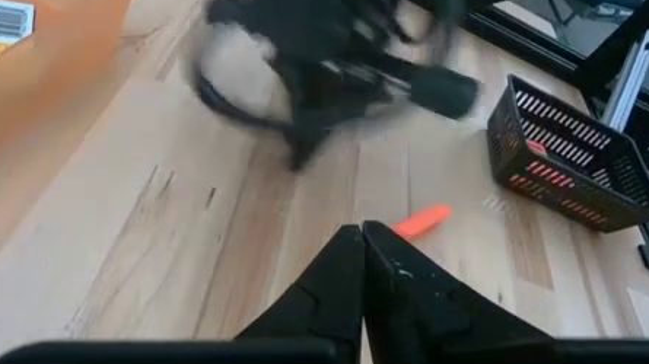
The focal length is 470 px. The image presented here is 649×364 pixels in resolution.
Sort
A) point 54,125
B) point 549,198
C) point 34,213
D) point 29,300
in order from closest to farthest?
point 29,300, point 34,213, point 54,125, point 549,198

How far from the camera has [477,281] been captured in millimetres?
342

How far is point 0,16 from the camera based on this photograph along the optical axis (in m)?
0.28

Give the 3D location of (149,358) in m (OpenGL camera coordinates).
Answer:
(-0.013, -0.013, -0.035)

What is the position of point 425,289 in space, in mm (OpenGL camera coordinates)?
(15, -16, -73)

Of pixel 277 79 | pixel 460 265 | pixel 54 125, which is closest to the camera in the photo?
pixel 54 125

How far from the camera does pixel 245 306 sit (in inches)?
10.09

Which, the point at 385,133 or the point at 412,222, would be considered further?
the point at 385,133

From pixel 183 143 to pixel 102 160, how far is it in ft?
0.17

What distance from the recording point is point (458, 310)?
2.62 inches

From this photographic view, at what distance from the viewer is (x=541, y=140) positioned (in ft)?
1.59

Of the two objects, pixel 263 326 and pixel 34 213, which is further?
pixel 34 213

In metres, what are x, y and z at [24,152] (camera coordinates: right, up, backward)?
(-0.164, 0.016, -0.254)

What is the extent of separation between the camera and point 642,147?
695 mm

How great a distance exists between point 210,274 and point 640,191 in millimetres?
397

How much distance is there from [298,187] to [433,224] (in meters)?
0.10

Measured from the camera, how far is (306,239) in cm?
30.0

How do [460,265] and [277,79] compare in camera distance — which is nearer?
[460,265]

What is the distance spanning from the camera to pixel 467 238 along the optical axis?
0.37 m

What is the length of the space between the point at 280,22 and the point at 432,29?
38.1 centimetres

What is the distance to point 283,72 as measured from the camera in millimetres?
292

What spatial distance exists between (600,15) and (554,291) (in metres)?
2.71

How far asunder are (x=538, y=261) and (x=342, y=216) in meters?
0.18
